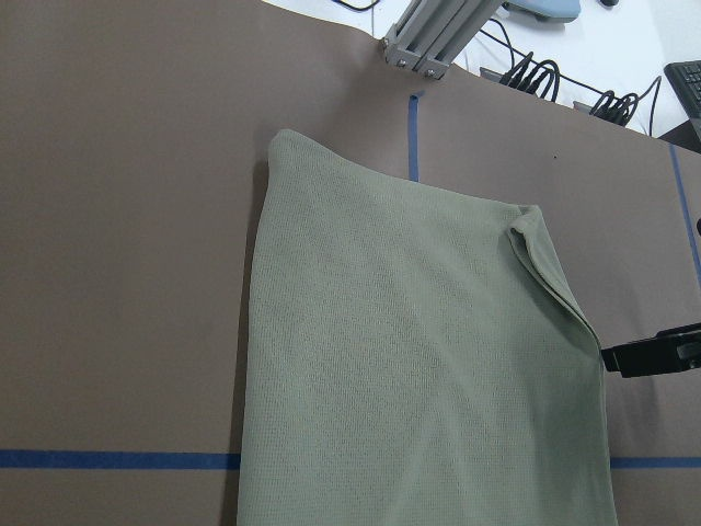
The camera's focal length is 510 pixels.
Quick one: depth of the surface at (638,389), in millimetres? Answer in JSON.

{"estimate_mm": 512}

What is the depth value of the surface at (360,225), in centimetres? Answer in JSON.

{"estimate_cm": 43.9}

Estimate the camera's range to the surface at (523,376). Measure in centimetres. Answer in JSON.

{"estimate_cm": 45.2}

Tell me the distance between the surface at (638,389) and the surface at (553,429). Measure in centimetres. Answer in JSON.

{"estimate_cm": 13.2}

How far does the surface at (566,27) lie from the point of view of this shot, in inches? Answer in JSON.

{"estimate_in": 32.8}

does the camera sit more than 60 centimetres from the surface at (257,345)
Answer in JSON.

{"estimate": false}

